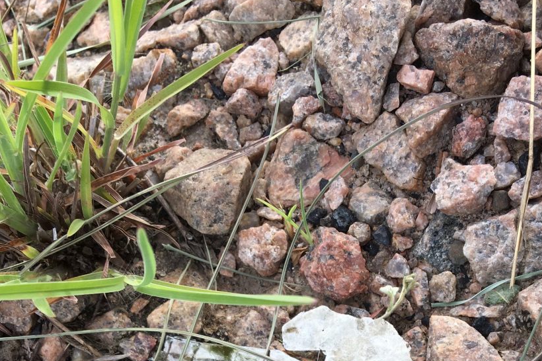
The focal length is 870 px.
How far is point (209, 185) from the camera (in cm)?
30.3
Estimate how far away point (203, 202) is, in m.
0.30
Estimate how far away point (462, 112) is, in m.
0.29
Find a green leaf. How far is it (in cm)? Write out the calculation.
Position in the image: (170, 91)
Endpoints: (113, 136), (240, 44)
Size in the image = √((240 - 113)² + (136 - 44)²) = 157 px
Real size ≈ 5.0 cm
Depth = focal length · real size / size in the image = 870 · 5.0 / 157 = 27.7 cm
